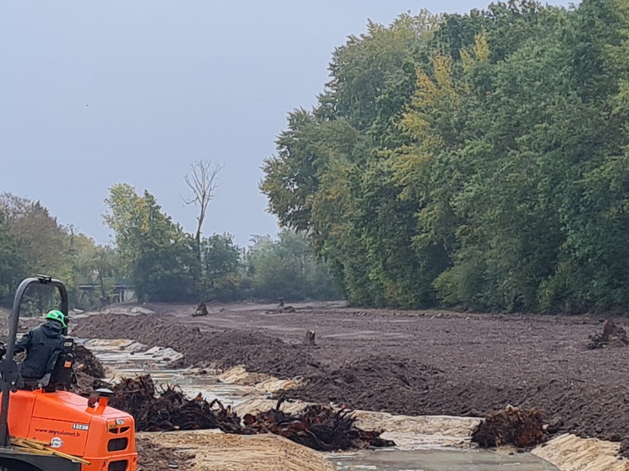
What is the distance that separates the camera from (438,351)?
123 ft

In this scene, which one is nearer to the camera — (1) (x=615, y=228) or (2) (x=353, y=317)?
(1) (x=615, y=228)

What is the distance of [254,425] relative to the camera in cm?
2228

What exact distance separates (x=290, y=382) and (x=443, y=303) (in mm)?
44756

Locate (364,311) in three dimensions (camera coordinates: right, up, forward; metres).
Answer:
(3.00, -4.57, 78.34)

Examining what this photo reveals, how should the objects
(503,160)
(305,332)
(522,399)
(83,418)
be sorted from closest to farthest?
(83,418) < (522,399) < (305,332) < (503,160)

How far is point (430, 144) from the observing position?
248ft

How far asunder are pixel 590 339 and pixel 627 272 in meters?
19.5

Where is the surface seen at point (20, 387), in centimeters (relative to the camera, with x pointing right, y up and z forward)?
(-241, -124, 1063)

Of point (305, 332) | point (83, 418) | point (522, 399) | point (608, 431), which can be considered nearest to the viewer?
point (83, 418)

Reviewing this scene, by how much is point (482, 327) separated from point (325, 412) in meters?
30.0

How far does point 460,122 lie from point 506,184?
13.1 meters

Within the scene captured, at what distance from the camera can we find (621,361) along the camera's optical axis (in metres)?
30.3

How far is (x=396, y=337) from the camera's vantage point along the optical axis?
46.4 meters

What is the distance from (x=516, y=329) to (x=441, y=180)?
25019 mm

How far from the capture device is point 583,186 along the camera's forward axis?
56.0 meters

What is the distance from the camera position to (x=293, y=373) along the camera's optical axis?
32.8m

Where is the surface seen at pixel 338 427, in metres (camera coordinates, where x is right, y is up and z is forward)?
(0.40, -3.18, 21.53)

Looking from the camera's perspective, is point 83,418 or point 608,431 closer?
point 83,418

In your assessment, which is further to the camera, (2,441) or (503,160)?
(503,160)

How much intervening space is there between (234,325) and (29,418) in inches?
2142

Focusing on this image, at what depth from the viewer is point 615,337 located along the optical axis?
119ft

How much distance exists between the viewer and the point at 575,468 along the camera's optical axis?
61.2ft
